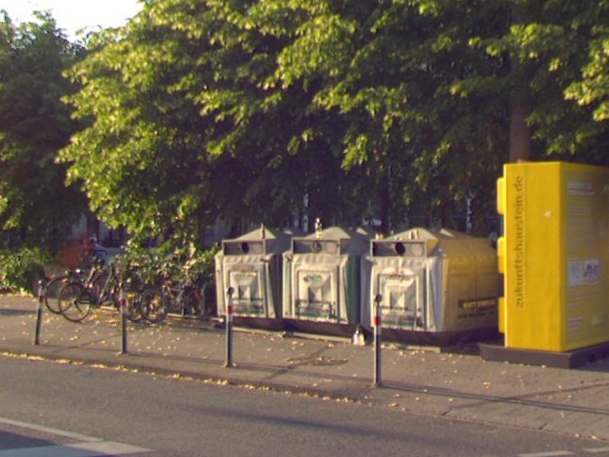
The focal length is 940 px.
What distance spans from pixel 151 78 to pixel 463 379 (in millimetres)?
8968

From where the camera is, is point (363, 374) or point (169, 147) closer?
point (363, 374)

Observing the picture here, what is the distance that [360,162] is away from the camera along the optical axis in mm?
13990

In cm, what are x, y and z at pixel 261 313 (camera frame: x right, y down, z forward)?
(-68, 130, 1473)

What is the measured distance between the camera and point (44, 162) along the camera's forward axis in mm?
23843

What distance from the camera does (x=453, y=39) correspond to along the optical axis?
42.7ft

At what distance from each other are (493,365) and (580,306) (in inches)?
51.1

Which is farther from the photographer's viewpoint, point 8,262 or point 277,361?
point 8,262

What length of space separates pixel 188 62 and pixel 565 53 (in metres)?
8.11

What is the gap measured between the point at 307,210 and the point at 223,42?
404 centimetres

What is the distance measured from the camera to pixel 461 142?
15.7 meters

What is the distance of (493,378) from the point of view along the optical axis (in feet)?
36.4

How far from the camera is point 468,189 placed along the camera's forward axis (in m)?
13.8

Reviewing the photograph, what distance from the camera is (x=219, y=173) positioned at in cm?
1761

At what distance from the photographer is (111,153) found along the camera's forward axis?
19.4 meters

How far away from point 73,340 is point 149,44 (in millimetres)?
6169

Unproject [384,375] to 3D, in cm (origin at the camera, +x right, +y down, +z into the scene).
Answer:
(95, 170, 1129)

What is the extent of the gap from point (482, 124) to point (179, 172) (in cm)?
823

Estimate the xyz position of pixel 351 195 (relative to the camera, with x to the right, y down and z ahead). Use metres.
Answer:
(0.79, -0.53, 15.79)

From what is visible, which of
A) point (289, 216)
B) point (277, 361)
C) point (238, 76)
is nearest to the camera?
point (277, 361)

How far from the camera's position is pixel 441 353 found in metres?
12.7

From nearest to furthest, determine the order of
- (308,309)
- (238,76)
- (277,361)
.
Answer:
(277,361) → (308,309) → (238,76)
